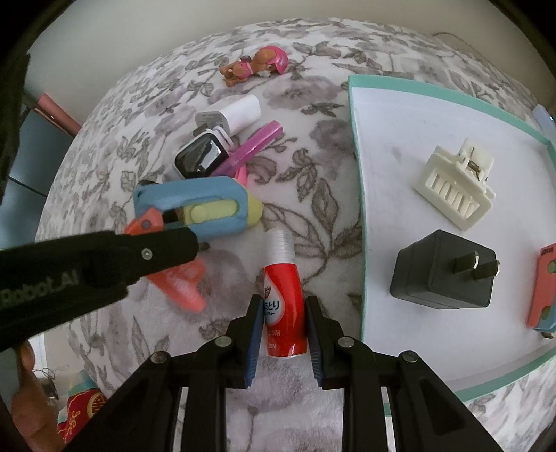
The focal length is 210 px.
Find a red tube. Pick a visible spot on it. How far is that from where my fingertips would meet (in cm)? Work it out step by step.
Where the fingertips would meet: pixel (283, 303), depth ≈ 12.9 cm
Red tube: pixel (282, 288), depth ≈ 11.1 cm
Ahead = object depth − fingertip depth = 11.1 − 12.9 = -1.8 cm
Right of the fingertips ≈ -0.1 cm
Down from the fingertips ≈ -1.4 cm
Total distance = √(ahead² + right² + down²) = √((-1.8)² + (-0.1)² + (-1.4)²) = 2.3 cm
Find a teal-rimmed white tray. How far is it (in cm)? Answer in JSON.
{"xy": [382, 175], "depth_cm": 13.2}
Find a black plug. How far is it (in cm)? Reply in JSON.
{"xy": [441, 274], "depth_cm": 6.7}
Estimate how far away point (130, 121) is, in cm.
25.3
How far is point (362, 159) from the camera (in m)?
0.14
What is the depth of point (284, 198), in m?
0.15
